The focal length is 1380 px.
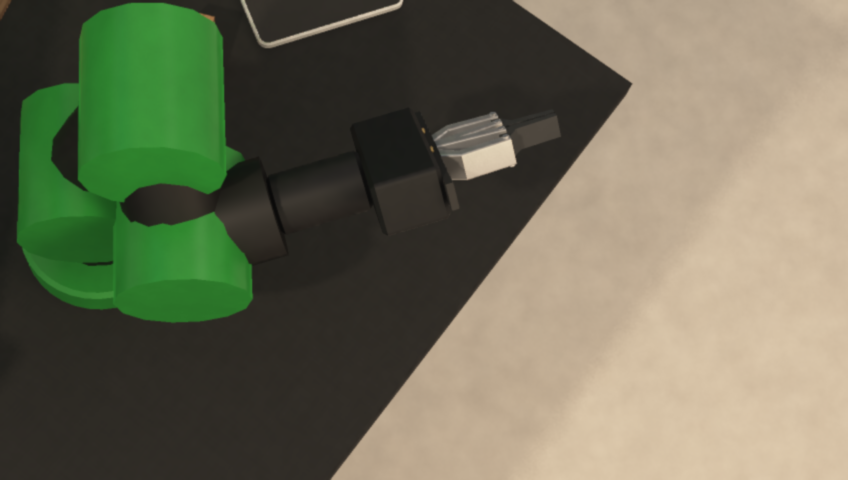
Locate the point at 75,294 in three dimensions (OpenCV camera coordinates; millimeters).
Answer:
(-284, 44, 1127)

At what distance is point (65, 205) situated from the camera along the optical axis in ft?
3.259

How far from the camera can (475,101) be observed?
1270 mm

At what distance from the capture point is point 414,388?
83.63 inches

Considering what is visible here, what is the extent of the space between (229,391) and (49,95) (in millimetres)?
286

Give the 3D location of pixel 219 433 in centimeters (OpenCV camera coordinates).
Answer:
(-16.8, 15.9, 113.2)

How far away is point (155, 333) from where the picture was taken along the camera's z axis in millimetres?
1156

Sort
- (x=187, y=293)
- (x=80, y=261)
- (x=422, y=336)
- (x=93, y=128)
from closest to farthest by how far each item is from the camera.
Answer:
(x=93, y=128)
(x=187, y=293)
(x=80, y=261)
(x=422, y=336)

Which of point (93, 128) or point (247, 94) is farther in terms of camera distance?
point (247, 94)

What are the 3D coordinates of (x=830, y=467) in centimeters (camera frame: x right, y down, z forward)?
(63.5, 35.5, 215.8)

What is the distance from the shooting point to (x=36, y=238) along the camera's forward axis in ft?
3.363

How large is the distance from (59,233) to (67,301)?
14.4cm

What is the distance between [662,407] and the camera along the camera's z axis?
2.160 m

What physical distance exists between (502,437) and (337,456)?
1.002 metres

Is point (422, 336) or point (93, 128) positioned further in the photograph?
point (422, 336)

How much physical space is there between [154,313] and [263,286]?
17.4 cm

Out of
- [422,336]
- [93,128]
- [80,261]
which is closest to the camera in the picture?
[93,128]

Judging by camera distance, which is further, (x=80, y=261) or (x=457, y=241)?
(x=457, y=241)

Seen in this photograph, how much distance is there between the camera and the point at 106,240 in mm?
1040

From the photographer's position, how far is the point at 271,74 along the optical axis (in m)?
1.255

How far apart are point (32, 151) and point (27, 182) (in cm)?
2.4

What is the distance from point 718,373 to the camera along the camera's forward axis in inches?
86.29

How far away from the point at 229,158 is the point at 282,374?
0.748 ft
